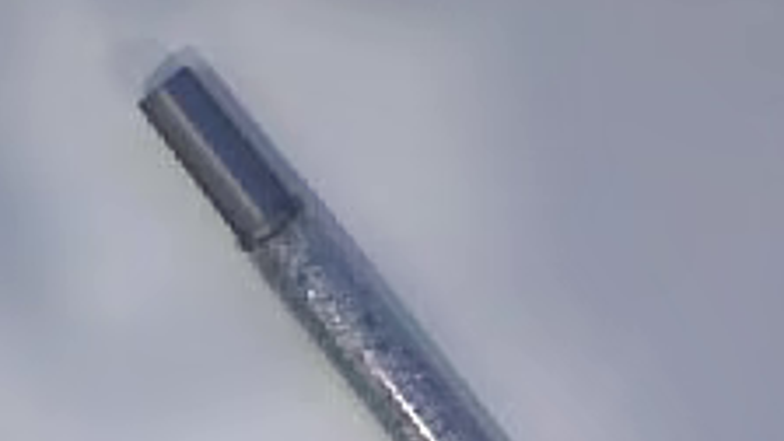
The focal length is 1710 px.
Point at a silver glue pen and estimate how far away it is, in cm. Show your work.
Position in the image: (306, 253)
Endpoints: (347, 384), (419, 328)
Span in the image = sqrt((419 - 347)**2 + (384 - 328)**2) = 91 px
Physical span ~ 1.7 cm
Depth = focal length * physical span / span in the image = 1710 * 1.7 / 91 = 31.9 cm
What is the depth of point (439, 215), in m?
0.31
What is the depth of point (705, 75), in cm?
29.8
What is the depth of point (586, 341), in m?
0.31
